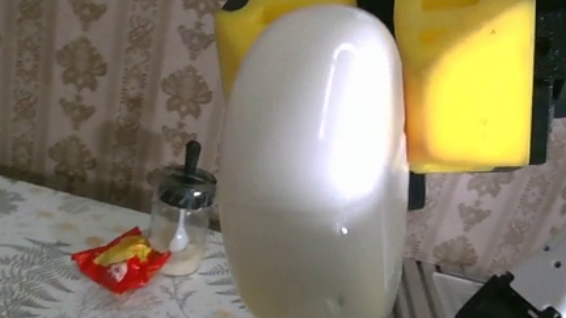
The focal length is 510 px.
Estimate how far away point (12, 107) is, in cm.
68.9
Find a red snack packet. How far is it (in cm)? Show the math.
Position in the image: (122, 266)
Endpoints: (89, 278), (155, 250)
Apparent size = √((155 - 89)² + (278 - 250)²) = 72 px
Actual size ≈ 7.1 cm
Depth = focal length × actual size / apparent size = 510 × 7.1 / 72 = 50.3 cm
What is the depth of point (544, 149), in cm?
14.7
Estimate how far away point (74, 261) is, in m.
0.542
